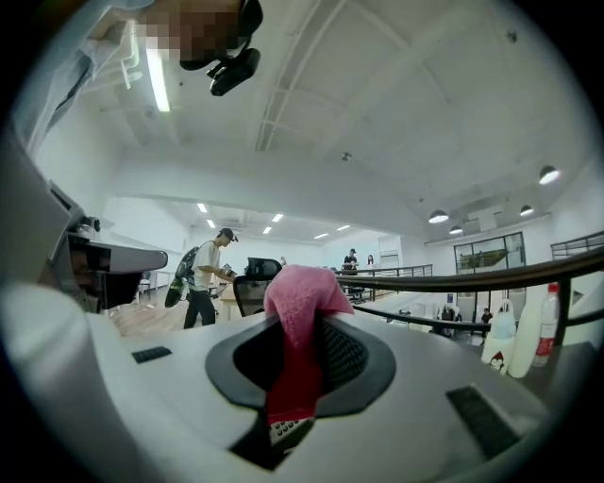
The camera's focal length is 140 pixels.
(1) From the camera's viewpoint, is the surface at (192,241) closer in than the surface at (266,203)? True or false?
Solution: False
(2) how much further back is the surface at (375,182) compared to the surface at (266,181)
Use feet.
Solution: Approximately 4.0 feet.
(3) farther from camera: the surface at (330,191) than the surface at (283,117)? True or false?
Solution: True
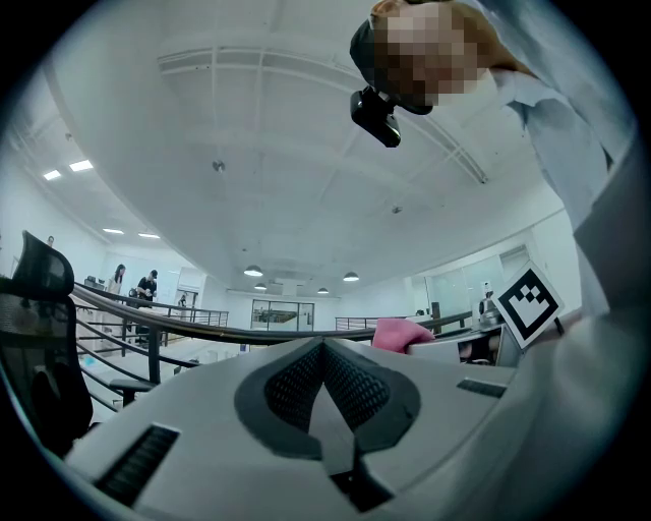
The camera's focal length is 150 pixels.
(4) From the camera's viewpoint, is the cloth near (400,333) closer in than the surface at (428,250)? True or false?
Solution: True
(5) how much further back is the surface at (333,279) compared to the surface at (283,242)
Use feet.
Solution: Approximately 8.8 feet.
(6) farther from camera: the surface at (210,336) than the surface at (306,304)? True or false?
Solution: False
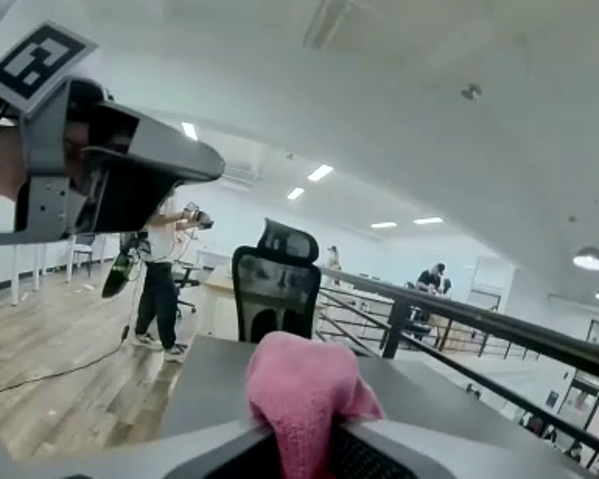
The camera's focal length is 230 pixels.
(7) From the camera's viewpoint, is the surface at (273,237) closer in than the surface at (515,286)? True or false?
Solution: True
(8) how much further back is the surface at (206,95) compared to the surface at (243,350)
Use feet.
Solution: Approximately 5.7 feet.
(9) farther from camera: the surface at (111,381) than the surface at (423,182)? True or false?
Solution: False
